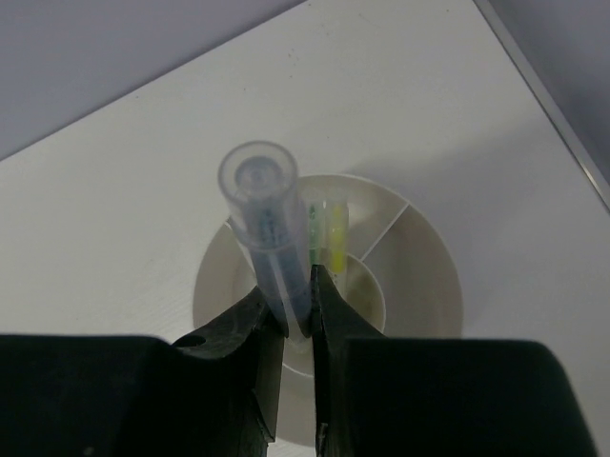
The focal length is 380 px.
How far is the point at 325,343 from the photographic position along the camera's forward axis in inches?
2.95

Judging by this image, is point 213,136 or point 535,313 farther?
point 213,136

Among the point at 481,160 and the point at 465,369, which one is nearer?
the point at 465,369

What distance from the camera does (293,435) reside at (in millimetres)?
201

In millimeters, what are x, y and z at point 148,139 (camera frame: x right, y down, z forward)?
(-145, -76, 326)

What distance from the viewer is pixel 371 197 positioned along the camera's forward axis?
21.4 cm

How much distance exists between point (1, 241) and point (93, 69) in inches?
6.84

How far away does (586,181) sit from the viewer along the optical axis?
11.43 inches

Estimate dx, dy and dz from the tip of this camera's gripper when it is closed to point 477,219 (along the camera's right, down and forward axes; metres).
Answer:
(0.135, -0.024, 0.144)

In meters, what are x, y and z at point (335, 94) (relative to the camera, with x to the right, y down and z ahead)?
(0.019, -0.112, 0.318)

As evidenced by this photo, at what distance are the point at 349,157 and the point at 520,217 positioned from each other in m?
0.143

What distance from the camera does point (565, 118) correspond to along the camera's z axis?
12.71 inches

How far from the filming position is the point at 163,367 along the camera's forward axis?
40 mm

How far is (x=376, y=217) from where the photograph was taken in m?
0.217

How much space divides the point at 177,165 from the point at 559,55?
1.104 feet

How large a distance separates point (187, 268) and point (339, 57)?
22.2cm

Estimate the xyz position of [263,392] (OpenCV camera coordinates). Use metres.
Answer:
(-0.012, 0.039, 0.087)

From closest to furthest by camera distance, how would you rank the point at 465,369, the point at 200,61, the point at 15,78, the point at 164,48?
the point at 465,369
the point at 15,78
the point at 164,48
the point at 200,61

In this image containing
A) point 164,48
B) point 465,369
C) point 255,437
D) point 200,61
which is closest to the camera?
point 465,369

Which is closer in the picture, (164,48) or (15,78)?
(15,78)

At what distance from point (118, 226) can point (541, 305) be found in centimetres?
34.7

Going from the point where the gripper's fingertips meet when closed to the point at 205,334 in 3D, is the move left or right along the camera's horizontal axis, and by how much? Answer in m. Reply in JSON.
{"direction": "left", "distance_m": 0.017}

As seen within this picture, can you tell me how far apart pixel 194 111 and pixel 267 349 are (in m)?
0.282

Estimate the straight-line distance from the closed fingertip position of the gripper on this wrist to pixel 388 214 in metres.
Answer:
0.084

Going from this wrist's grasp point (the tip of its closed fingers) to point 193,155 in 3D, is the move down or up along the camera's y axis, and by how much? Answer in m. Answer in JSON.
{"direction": "up", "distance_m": 0.079}

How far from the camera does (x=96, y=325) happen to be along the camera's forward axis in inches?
12.14

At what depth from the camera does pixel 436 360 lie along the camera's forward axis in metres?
0.033
